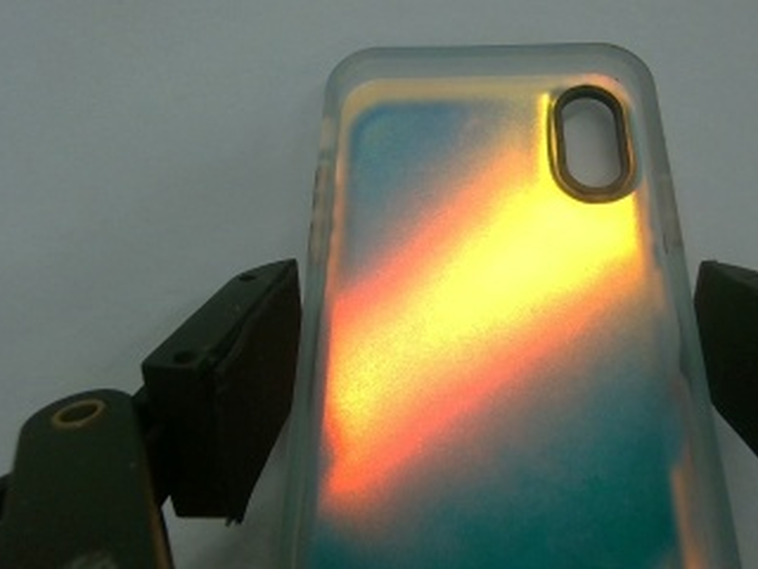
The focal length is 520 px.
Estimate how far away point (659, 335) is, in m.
0.087
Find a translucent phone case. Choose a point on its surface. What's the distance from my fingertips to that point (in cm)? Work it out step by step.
Where the fingertips would meet: pixel (488, 293), depth ≈ 11.2 cm
Translucent phone case: pixel (503, 444), depth ≈ 8.2 cm
Forward = object depth - fingertip depth = 8.2 - 11.2 = -3.0 cm
Right of the fingertips ≈ 0.0 cm
Down from the fingertips ≈ 2.4 cm
Distance = √(forward² + right² + down²) = √((-3.0)² + 0.0² + 2.4²) = 3.8 cm
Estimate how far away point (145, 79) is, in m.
0.129
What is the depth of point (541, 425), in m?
0.083
